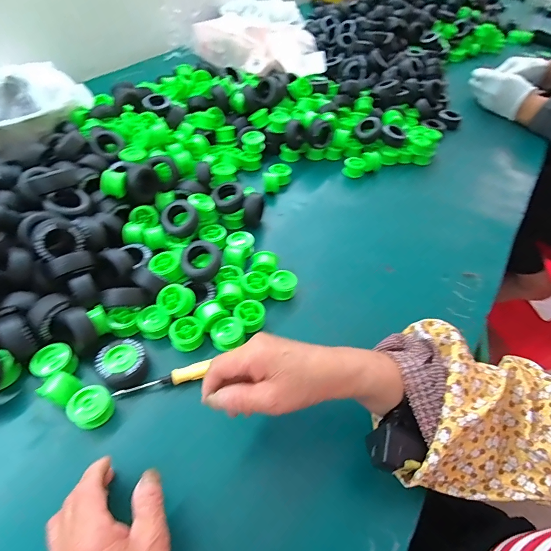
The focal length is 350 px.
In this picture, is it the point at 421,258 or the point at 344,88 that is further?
the point at 344,88

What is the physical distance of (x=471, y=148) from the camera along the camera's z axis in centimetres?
72.4

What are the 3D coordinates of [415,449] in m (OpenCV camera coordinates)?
(0.112, 0.140, 0.273)

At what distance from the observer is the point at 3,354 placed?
0.346 meters

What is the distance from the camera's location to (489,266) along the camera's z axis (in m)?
0.494

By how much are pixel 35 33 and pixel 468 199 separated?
1.022 meters

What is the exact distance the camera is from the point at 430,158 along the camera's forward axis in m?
0.672

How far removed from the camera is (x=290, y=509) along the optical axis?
12.36 inches

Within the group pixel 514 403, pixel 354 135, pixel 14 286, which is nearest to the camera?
pixel 514 403

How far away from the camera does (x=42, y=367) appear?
1.139 feet

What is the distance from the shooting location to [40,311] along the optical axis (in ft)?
1.169

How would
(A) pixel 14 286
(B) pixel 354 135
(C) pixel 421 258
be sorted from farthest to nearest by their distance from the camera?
(B) pixel 354 135 > (C) pixel 421 258 > (A) pixel 14 286

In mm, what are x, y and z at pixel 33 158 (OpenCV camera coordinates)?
(-351, -169, 516)

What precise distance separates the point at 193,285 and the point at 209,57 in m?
0.729

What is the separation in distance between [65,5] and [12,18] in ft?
0.395

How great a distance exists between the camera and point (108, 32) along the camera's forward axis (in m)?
0.852

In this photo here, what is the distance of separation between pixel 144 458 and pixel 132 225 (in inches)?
11.19

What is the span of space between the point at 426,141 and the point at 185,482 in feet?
2.197

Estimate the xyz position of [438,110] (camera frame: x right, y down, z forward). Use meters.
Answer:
(0.369, -0.372, 0.791)

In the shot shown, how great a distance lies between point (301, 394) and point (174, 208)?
1.024 ft

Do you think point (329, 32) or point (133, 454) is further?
point (329, 32)

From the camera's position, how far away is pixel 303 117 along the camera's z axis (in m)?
0.631

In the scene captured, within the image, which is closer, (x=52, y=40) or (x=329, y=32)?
(x=52, y=40)
